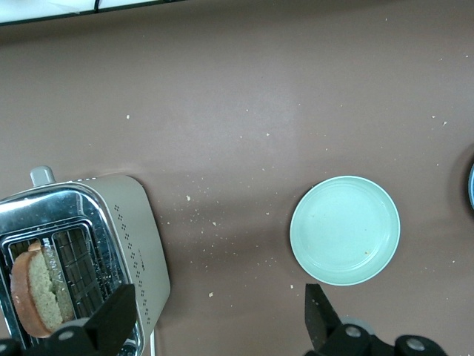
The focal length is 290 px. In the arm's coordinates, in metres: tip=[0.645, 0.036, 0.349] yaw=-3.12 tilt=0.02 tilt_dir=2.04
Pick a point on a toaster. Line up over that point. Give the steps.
Toaster: at (98, 224)
Spot straight below the gripper: (232, 195)
Offset right in the picture ≈ -0.154 m
Offset up in the picture ≈ -0.002 m
Picture right, in the arm's axes = (cos(yaw), sin(yaw)) = (cos(-3.12), sin(-3.12)) = (-1.000, -0.022)
Picture up, in the arm's axes = (-sin(yaw), cos(yaw)) = (0.022, -1.000)
Move = offset right · picture right + offset up · picture up = -0.154 · (-1.000, -0.022) + (-0.002) · (0.022, -1.000) = (0.154, 0.005) m
New position = tip + move = (0.645, 0.036) + (0.154, 0.005) = (0.799, 0.041) m
Length of the move = √(0.154² + 0.005²) = 0.154 m
Lined up to begin with (within 0.02 m)? 0.154 ≥ 0.02, so no
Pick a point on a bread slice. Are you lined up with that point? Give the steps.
Bread slice: at (43, 308)
Spot straight below the gripper: (232, 195)
Offset right in the picture ≈ -0.208 m
Offset up in the picture ≈ -0.088 m
Picture right, in the arm's axes = (cos(yaw), sin(yaw)) = (cos(-3.12), sin(-3.12)) = (-1.000, -0.022)
Picture up, in the arm's axes = (-sin(yaw), cos(yaw)) = (0.022, -1.000)
Move = offset right · picture right + offset up · picture up = -0.208 · (-1.000, -0.022) + (-0.088) · (0.022, -1.000) = (0.206, 0.093) m
New position = tip + move = (0.645, 0.036) + (0.206, 0.093) = (0.851, 0.129) m
Length of the move = √(0.206² + 0.093²) = 0.226 m
Lined up (within 0.02 m)? 0.226 ≥ 0.02, so no
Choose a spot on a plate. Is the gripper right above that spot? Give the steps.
Plate: at (344, 229)
Spot straight below the gripper: (232, 195)
Offset right in the picture ≈ 0.205 m
Offset up in the picture ≈ -0.068 m
Picture right, in the arm's axes = (cos(yaw), sin(yaw)) = (cos(-3.12), sin(-3.12)) = (-1.000, -0.022)
Picture up, in the arm's axes = (-sin(yaw), cos(yaw)) = (0.022, -1.000)
Move = offset right · picture right + offset up · picture up = 0.205 · (-1.000, -0.022) + (-0.068) · (0.022, -1.000) = (-0.206, 0.063) m
New position = tip + move = (0.645, 0.036) + (-0.206, 0.063) = (0.439, 0.099) m
Length of the move = √((-0.206)² + 0.063²) = 0.215 m
Lined up (within 0.02 m)? 0.215 ≥ 0.02, so no
